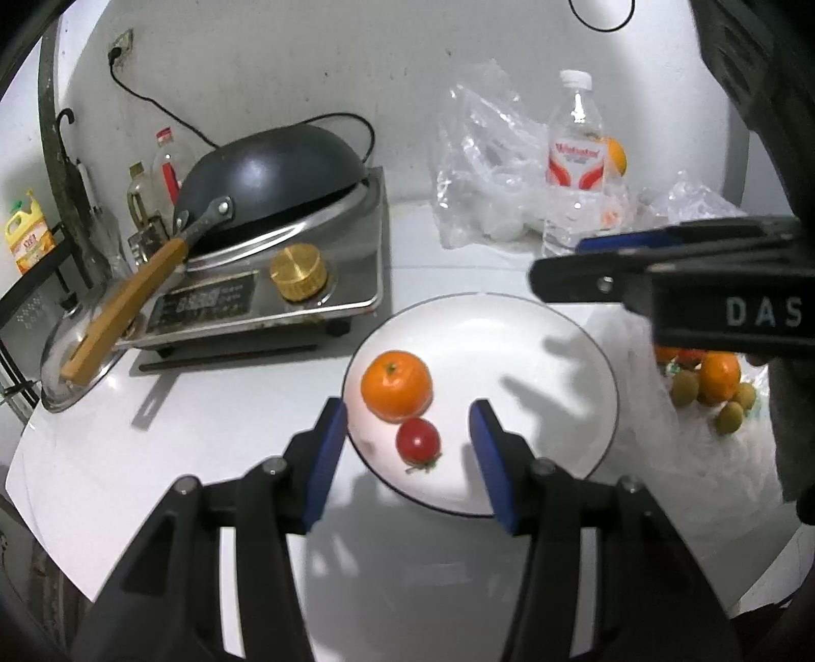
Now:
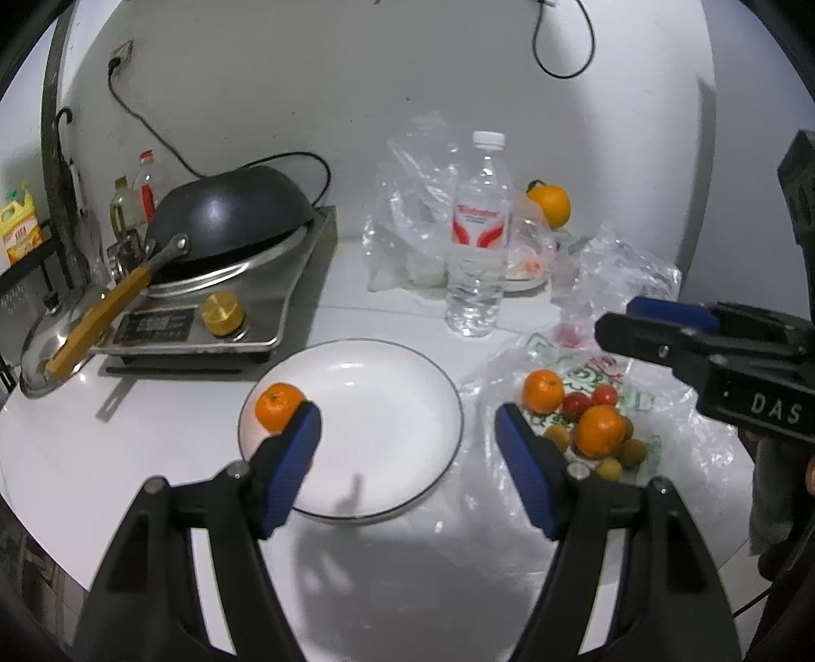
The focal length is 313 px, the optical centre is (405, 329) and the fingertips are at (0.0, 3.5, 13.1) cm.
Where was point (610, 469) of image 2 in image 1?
[731, 415]
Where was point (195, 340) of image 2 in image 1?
[260, 311]
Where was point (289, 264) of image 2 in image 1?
[356, 219]
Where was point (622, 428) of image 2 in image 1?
[739, 370]
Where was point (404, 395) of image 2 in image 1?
[533, 354]
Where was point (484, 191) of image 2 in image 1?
[577, 132]
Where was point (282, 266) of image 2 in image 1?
[348, 223]
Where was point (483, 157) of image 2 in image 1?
[573, 96]
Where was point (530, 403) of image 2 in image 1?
[654, 351]
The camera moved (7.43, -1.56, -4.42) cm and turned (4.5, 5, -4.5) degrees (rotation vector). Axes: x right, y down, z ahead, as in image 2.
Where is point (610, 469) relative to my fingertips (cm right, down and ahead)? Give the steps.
In image 1: (731, 415)
Lens distortion: too large to triangulate
Depth by eye ≈ 18.4 cm
Right of the camera ≈ 15.8 cm
Down from the camera ≈ 10.8 cm
From the fingertips = (right, down, depth) − fingertips = (15.8, 10.8, 18.4) − (0.0, 3.5, 13.1) = (15.8, 7.3, 5.3) cm
Between the fingers? no
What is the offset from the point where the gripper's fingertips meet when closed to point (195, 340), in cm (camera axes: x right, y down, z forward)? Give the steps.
In image 1: (260, 311)
Lens distortion: too large to triangulate
Depth by eye ≈ 24.6 cm
Right of the camera ≈ -19.7 cm
Down from the camera ≈ 1.0 cm
From the fingertips = (right, down, depth) − fingertips = (-19.7, 1.0, 24.6) − (0.0, 3.5, 13.1) = (-19.7, -2.5, 11.5) cm
Between the fingers? no
